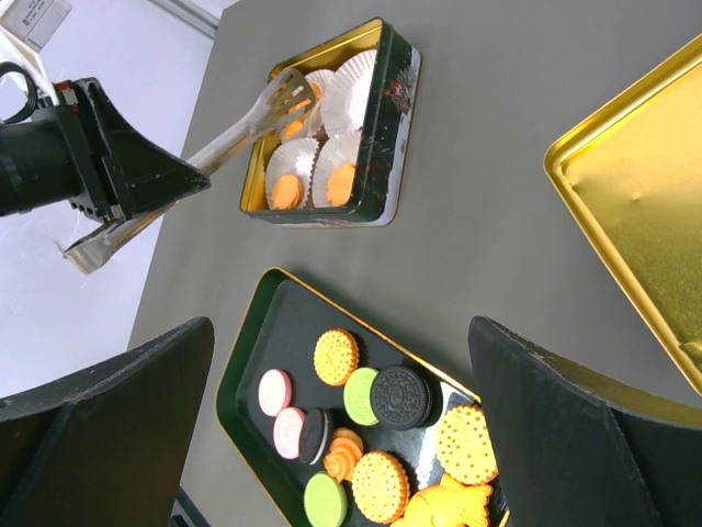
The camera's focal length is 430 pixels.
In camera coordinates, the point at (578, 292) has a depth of 262 mm.
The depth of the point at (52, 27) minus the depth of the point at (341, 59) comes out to -151 mm.
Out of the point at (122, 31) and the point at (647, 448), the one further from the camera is the point at (122, 31).
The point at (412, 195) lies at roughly 369 mm from the camera.
